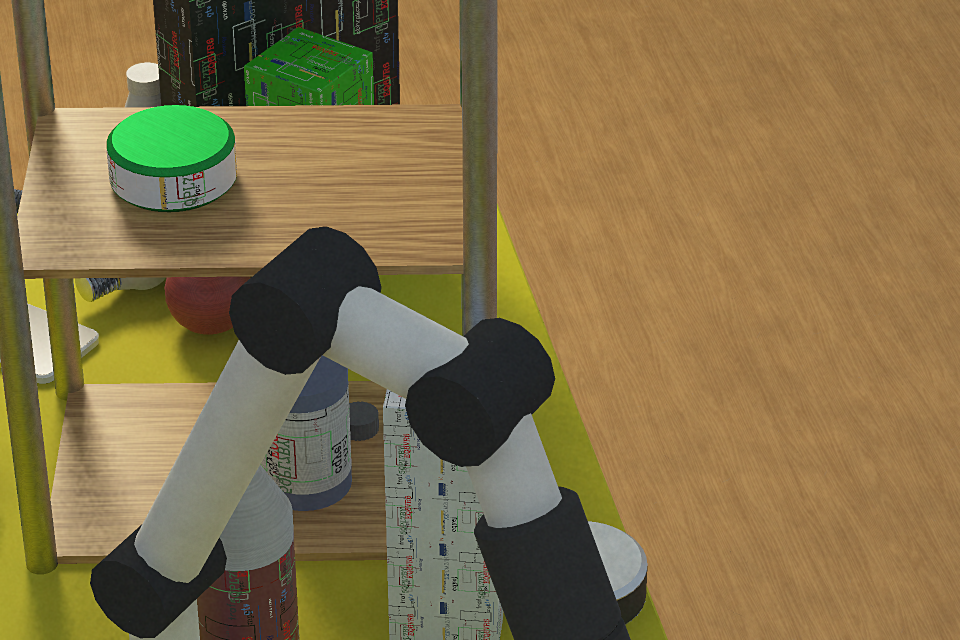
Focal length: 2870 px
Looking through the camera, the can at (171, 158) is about 1.87 metres away.
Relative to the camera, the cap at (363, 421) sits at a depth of 2.07 metres.
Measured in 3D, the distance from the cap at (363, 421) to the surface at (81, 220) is 0.30 metres.
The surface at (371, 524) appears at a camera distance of 2.00 metres.
